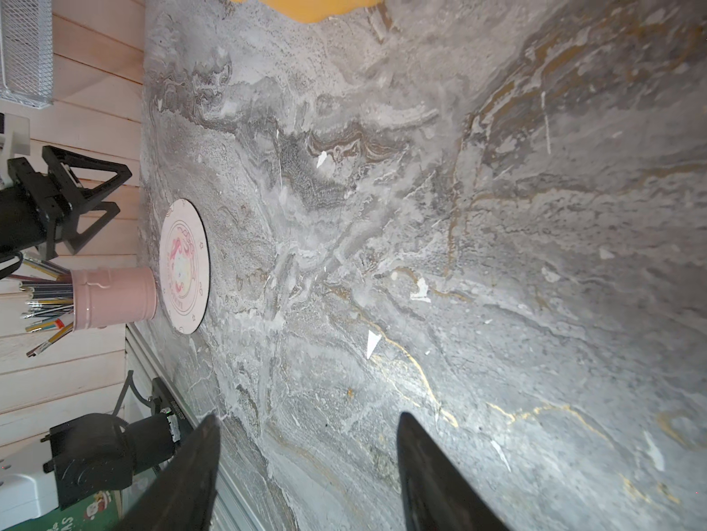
left shift needed to align gripper with the coaster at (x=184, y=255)? Yes or no?
Answer:
Yes.
would 5 in of forward travel leave the gripper short of the coaster
Yes or no?
Answer:
Yes.
